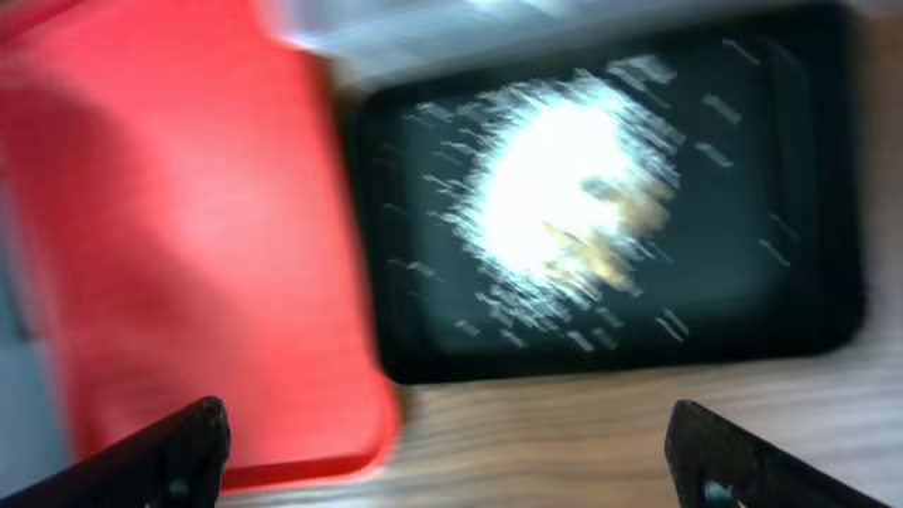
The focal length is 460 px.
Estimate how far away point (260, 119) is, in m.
0.328
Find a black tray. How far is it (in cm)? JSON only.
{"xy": [751, 280], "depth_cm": 26.7}
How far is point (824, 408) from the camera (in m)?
0.268
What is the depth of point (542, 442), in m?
0.309
